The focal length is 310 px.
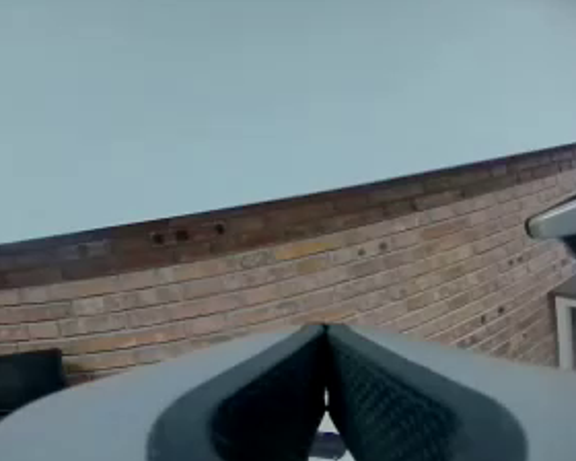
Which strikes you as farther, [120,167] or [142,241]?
[142,241]

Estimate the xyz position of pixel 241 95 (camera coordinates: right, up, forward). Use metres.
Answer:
(-0.141, 0.391, 0.847)

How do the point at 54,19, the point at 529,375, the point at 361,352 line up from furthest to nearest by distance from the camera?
the point at 54,19 → the point at 361,352 → the point at 529,375

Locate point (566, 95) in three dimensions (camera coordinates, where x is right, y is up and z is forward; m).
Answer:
(1.415, 0.634, 1.121)

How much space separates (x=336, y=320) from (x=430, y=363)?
1017 mm

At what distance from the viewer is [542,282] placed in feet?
4.058

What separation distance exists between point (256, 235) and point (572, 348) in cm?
167.4

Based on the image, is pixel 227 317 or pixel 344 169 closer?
pixel 344 169

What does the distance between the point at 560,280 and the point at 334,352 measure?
180.1 cm

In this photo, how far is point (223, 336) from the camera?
992 mm

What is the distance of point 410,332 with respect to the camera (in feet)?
3.630

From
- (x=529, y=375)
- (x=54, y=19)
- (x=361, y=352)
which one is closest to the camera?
(x=529, y=375)

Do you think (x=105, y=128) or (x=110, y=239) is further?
(x=110, y=239)

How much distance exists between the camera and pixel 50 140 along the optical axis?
0.754 meters

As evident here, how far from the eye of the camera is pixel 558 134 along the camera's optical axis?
1099 mm

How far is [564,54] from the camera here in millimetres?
1131

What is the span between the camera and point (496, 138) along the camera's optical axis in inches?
40.11

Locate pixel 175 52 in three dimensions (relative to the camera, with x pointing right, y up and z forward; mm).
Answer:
(-346, 520, 808)

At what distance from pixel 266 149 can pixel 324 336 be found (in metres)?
0.804

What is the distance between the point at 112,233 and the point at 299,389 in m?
0.999

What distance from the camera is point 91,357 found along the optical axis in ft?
3.013

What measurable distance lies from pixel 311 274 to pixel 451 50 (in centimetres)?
101.2

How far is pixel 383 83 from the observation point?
3.043 ft
